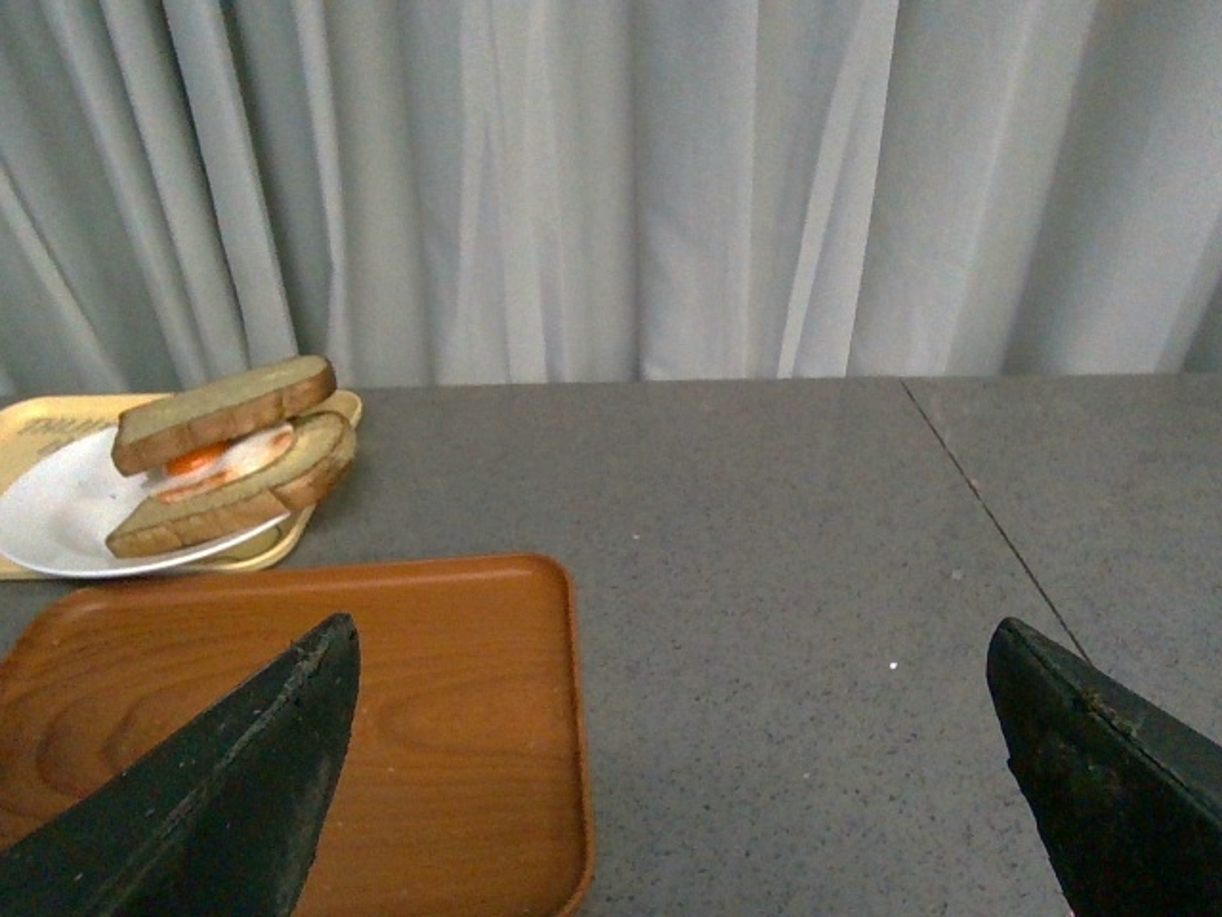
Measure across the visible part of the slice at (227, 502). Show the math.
True size ~ 15.5 cm
Endpoints: (124, 557), (353, 436)
Size in pixels = sqrt((353 - 124)**2 + (557 - 436)**2) = 259 px
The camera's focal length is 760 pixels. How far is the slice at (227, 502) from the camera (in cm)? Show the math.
Distance = focal length * true size / size in pixels = 760 * 15.5 / 259 = 45.5 cm
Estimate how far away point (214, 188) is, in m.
0.578
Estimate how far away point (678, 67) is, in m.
0.524
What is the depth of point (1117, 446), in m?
0.594
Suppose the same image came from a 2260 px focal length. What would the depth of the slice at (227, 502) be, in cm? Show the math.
Distance = focal length * true size / size in pixels = 2260 * 15.5 / 259 = 135.3 cm
